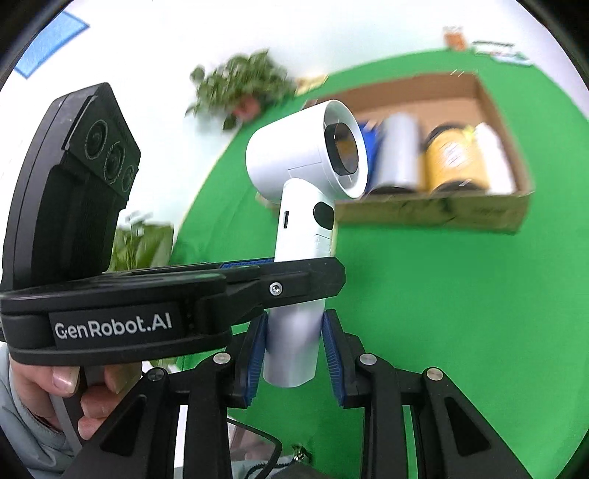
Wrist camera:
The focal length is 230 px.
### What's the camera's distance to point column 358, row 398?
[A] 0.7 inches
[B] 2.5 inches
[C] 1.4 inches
B

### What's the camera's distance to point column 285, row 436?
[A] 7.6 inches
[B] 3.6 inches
A

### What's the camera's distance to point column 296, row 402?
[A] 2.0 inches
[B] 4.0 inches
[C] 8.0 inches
C

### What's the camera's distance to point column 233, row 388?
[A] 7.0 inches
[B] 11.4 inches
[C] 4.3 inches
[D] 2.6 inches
D

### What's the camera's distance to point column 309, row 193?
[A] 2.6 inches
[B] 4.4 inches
B

